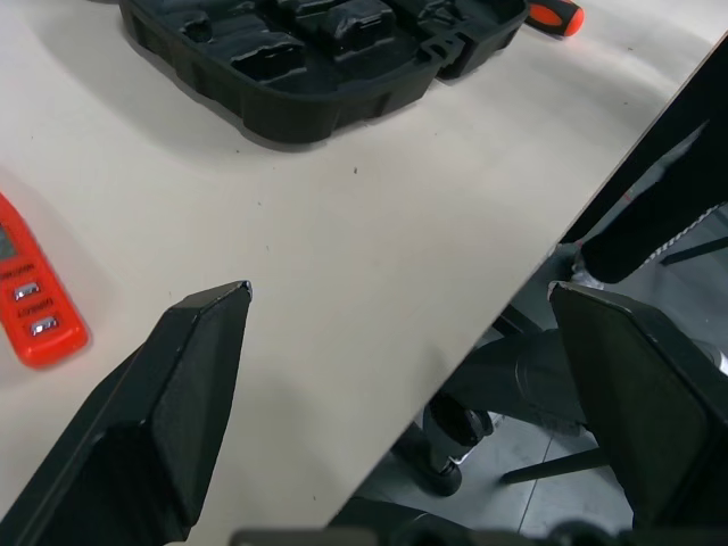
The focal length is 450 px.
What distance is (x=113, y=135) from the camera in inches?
7.13

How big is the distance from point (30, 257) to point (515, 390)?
450mm

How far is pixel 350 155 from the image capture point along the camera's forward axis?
212 mm

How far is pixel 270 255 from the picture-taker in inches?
6.66

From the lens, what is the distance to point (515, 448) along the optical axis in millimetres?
916

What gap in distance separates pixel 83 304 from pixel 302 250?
0.07 metres

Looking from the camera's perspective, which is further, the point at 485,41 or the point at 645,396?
the point at 485,41

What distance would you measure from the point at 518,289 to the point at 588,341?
0.11m

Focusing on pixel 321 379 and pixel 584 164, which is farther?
pixel 584 164

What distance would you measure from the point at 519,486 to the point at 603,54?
800mm

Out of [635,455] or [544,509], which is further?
[544,509]

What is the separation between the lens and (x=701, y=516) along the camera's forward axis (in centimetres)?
6.2

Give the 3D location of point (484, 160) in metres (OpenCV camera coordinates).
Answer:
(0.064, -0.060, 0.238)

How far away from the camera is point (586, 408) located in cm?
8.7

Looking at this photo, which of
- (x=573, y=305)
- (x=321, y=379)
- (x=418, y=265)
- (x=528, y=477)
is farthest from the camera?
(x=528, y=477)

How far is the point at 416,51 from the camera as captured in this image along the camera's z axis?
0.795 ft

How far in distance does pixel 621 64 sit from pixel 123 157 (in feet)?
1.23

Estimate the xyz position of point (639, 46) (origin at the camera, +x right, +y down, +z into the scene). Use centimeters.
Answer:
(24.3, -20.1, 38.9)

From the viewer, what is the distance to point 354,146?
0.22m

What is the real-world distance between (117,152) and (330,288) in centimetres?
10.1

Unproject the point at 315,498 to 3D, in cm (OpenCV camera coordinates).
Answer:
(-1.4, 6.4, 12.7)

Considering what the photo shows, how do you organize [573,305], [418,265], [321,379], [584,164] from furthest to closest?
[584,164] > [418,265] > [321,379] > [573,305]

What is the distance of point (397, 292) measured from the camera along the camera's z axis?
176mm
